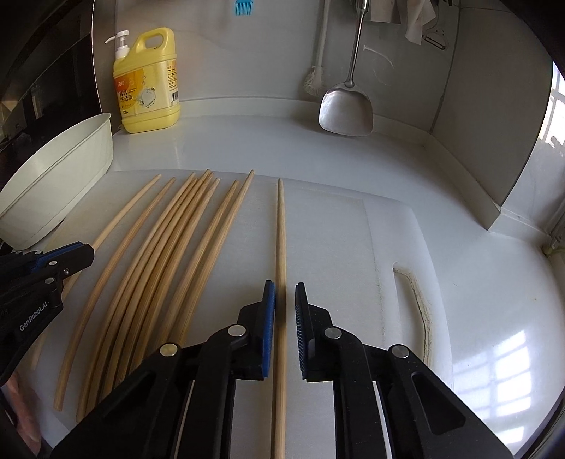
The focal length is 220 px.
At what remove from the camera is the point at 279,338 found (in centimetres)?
11.2

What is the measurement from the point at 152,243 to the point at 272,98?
0.37 meters

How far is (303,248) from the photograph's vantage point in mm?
157

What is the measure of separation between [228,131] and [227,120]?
0.228 ft

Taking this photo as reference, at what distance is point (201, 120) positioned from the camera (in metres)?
0.37

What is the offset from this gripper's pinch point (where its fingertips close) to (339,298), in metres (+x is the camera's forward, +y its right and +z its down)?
(0.004, 0.034, 0.000)

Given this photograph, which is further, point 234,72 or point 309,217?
point 234,72

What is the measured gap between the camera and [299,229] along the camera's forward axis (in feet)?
0.56

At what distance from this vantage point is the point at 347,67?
300 millimetres

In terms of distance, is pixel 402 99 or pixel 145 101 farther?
pixel 402 99

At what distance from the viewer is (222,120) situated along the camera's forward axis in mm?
362

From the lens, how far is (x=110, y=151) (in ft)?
0.76

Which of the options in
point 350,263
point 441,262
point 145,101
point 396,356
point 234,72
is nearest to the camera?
point 396,356

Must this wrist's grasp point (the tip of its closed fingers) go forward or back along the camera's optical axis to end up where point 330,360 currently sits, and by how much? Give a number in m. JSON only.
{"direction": "back", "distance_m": 0.061}

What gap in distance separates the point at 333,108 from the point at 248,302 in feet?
1.08

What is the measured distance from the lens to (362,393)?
48 millimetres

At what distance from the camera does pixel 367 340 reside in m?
0.12

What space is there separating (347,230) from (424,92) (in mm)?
415

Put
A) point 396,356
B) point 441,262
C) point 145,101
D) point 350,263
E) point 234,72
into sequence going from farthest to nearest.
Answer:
point 234,72 → point 145,101 → point 441,262 → point 350,263 → point 396,356

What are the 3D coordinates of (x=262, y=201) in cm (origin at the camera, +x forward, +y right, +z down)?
(18.8, -1.9, -3.5)

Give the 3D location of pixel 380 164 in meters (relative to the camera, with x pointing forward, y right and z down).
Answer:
(0.283, 0.141, -0.113)

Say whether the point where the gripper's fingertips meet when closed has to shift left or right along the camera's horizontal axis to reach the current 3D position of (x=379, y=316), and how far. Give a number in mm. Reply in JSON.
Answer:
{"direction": "right", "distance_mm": 61}

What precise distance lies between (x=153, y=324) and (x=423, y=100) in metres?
0.56

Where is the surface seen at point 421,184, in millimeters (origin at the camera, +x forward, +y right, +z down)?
(266, 202, -84)

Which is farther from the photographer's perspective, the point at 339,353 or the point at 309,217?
the point at 309,217

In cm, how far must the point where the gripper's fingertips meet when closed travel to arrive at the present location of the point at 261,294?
1.5

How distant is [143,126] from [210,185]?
310 millimetres
